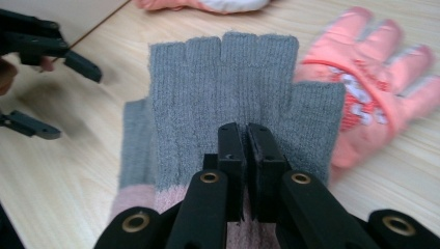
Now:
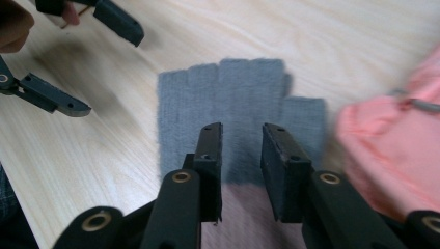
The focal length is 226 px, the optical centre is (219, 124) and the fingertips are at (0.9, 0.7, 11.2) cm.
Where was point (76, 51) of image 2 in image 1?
[52, 89]
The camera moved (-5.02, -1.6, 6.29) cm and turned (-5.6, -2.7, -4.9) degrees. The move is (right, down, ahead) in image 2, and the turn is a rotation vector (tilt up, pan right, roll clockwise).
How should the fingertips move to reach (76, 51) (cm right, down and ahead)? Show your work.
Same point in image 1: (52, 89)
Lens distortion: small
With the camera's turn undone = (52, 89) rotated by (5.6, 2.7, 4.9) degrees = (69, 54)
Parallax in x = 69 - 76 = -7 px, too small to triangulate
Depth ~ 23.4 cm
Right of the camera ~ -15.0 cm
Down from the camera ~ -7.6 cm
Offset = (right, down, depth) - fingertips = (-15.0, -7.6, 23.4) - (0.9, 0.7, 11.2) = (-15.9, -8.3, 12.2) cm
Between the fingers? no
